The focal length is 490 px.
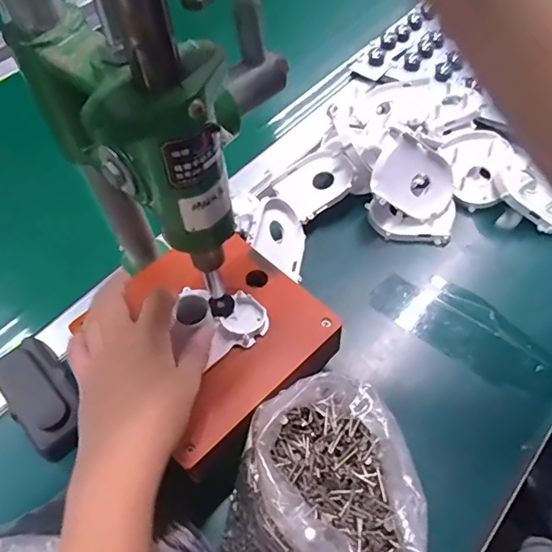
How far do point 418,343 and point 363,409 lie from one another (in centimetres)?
14.2

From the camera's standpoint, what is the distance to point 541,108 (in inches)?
10.70

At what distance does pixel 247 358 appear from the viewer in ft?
1.169

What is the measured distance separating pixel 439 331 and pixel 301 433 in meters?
0.183

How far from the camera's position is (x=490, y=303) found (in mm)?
446

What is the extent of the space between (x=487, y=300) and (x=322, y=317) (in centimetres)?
17.8

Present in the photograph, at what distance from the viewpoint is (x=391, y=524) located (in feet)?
0.928

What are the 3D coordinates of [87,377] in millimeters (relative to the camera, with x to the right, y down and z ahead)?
(-120, 64, 311)

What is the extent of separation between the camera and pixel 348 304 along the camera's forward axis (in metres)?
0.453

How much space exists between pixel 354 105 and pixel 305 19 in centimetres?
14.1

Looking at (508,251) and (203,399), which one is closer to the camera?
(203,399)

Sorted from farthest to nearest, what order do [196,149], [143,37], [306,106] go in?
[306,106], [196,149], [143,37]

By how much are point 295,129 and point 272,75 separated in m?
0.324

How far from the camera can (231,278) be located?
0.396 metres

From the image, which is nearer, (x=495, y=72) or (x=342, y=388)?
(x=495, y=72)

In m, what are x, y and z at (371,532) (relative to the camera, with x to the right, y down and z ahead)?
(0.054, 0.147, 0.281)

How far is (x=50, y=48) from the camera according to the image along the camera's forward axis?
0.255 meters

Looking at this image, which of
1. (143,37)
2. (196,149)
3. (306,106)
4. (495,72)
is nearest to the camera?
(143,37)

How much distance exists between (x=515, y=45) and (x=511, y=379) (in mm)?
262

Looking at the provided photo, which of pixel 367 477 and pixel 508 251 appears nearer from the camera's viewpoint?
pixel 367 477

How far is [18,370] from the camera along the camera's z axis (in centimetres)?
40.8

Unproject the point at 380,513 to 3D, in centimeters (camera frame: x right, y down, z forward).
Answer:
(6.1, 13.9, 28.7)

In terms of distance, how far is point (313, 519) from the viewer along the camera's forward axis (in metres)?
0.285
